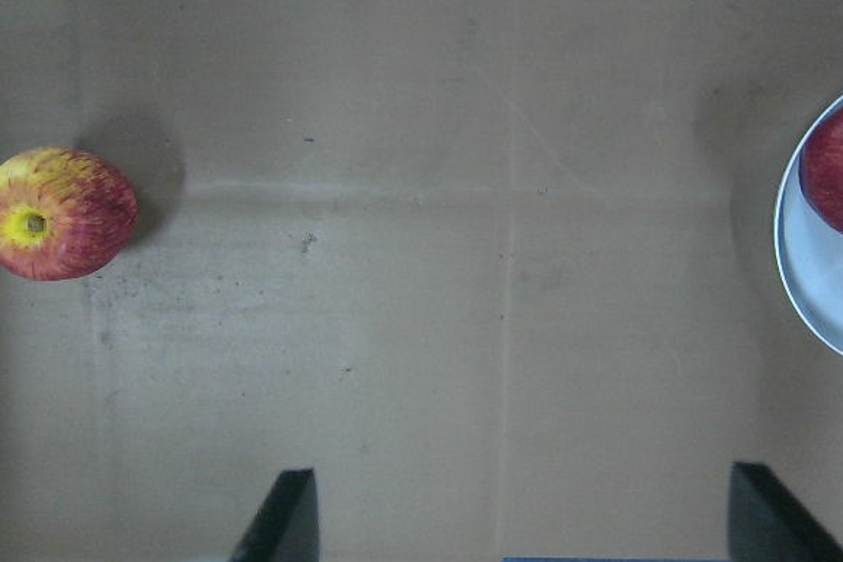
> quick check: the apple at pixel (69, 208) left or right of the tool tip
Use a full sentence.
In the photo, the apple at pixel (69, 208) is found to the left of the gripper.
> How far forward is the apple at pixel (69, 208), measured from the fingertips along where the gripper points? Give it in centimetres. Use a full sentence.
The approach-axis offset between the TCP and the apple at pixel (69, 208) is 18.7 cm.
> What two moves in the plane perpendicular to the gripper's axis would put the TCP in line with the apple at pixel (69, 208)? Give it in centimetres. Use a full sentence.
The sideways and vertical offset from the gripper's axis to the apple at pixel (69, 208) is 21.4 cm to the left and 5.2 cm up.
